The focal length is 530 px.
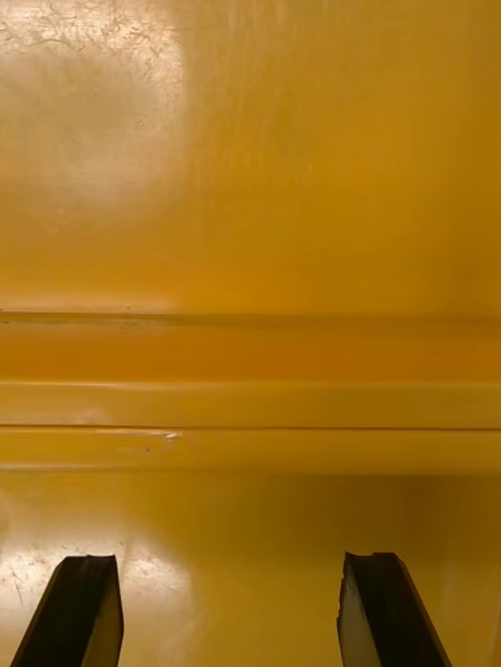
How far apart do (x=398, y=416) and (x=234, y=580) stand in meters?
0.137

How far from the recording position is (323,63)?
0.194 meters

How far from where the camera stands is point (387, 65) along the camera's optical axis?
0.640ft

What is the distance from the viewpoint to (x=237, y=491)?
238 millimetres

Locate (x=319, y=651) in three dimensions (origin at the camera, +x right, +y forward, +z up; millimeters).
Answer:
(34, 263, -157)

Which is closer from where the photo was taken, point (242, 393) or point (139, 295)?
point (242, 393)

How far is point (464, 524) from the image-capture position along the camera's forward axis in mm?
248

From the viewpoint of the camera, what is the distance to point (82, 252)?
208 millimetres

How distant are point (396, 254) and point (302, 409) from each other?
0.089 meters

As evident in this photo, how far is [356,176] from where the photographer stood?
0.674 ft

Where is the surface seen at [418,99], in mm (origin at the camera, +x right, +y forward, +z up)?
(64, 199, 89)

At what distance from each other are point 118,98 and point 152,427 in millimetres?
123

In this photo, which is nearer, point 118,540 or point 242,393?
point 242,393

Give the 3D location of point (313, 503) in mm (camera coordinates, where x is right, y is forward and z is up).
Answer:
(28, 241, -77)

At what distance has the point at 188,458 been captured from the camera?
16.2 cm

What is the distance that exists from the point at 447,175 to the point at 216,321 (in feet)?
0.353

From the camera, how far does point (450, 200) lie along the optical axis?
0.209 meters

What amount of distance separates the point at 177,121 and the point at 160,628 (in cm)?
23.1

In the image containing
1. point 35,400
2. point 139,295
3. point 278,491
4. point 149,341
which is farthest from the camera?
point 278,491

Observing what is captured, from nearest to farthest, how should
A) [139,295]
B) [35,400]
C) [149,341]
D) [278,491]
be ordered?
[35,400], [149,341], [139,295], [278,491]

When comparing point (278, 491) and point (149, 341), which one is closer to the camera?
point (149, 341)

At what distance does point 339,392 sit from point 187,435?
0.047 metres

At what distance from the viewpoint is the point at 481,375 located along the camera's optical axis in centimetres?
16.6
